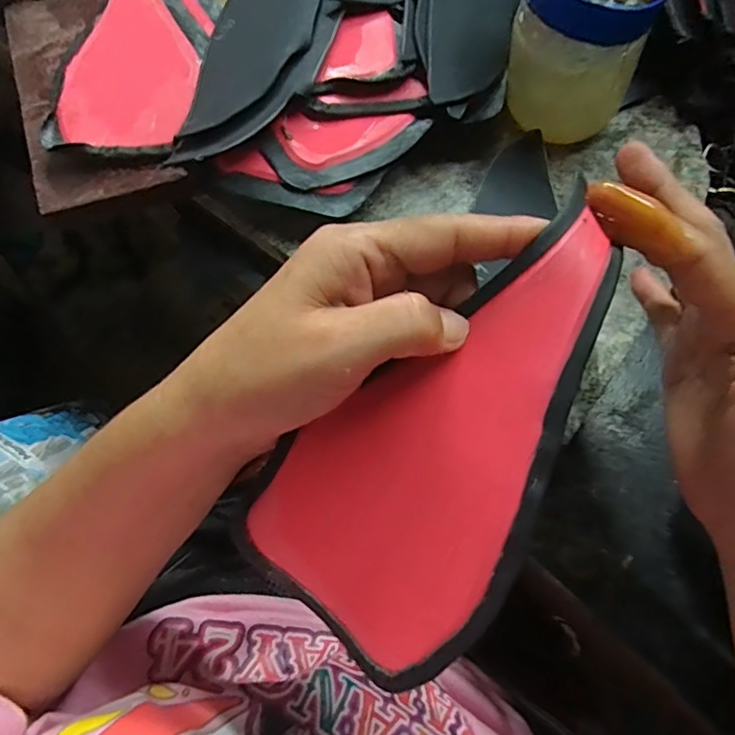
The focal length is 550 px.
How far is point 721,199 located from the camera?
379 mm

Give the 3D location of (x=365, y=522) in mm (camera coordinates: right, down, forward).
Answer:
(-1, 58, 205)

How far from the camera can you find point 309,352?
0.569ft

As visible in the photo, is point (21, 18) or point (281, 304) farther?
point (21, 18)

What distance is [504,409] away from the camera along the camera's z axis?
0.190 m

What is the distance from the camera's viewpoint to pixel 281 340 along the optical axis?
0.579 ft

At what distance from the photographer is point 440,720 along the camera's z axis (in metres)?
0.294

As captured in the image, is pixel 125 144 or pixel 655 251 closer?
pixel 655 251

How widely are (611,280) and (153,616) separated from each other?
296 millimetres

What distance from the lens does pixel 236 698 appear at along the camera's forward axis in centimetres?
26.5

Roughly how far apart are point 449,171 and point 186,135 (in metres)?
0.167

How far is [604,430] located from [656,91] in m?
0.249

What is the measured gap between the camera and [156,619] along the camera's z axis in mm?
312

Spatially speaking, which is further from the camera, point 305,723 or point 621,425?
point 621,425

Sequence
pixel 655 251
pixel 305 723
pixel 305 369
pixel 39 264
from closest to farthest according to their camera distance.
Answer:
1. pixel 305 369
2. pixel 655 251
3. pixel 305 723
4. pixel 39 264

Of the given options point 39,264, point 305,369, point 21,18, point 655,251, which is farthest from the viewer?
point 39,264

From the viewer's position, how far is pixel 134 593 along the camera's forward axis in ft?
0.854

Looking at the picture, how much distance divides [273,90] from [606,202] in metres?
0.212

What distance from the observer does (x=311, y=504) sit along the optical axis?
0.210 m

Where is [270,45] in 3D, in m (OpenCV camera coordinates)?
(-0.058, -0.193, 0.327)

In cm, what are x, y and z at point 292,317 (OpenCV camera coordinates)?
(-2.4, -1.6, 17.8)

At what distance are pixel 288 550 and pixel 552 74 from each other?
0.984 feet
